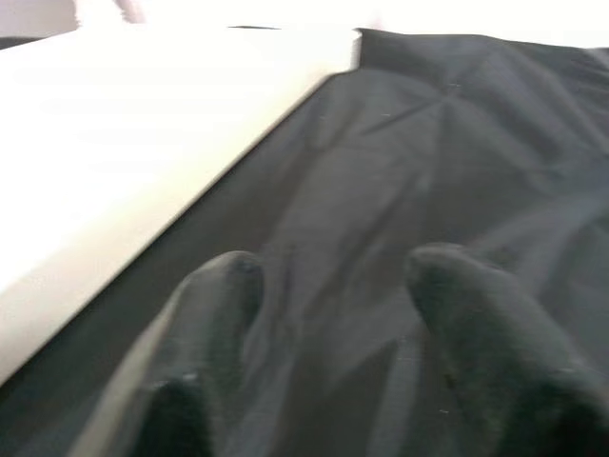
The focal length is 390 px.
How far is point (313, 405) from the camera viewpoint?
0.395 feet

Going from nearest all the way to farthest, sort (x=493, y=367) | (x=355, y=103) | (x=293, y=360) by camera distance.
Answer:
(x=493, y=367) < (x=293, y=360) < (x=355, y=103)

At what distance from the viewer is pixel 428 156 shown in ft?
0.780

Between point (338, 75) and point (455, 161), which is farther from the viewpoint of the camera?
point (338, 75)

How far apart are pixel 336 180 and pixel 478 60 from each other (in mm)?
204

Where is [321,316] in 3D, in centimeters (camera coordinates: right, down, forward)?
(0.6, 3.5, 14.6)

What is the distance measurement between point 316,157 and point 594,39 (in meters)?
0.308

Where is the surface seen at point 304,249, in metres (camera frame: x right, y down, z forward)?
(-0.001, 0.011, 0.174)

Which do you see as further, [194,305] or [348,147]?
[348,147]

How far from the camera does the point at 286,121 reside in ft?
0.882

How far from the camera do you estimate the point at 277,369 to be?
0.130m

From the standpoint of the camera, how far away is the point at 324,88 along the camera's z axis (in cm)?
31.0

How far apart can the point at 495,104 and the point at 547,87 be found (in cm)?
5.5

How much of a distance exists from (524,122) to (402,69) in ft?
0.368

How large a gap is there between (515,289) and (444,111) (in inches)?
9.49

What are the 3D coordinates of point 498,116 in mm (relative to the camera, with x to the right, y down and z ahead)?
(136, -76, 273)

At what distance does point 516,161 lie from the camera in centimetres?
23.5

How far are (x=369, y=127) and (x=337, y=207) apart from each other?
3.75 inches

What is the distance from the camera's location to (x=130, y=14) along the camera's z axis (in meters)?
0.515

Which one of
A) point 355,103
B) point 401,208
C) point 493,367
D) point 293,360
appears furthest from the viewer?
point 355,103

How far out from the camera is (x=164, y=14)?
508mm

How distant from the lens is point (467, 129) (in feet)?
0.866

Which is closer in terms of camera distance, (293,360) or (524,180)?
(293,360)
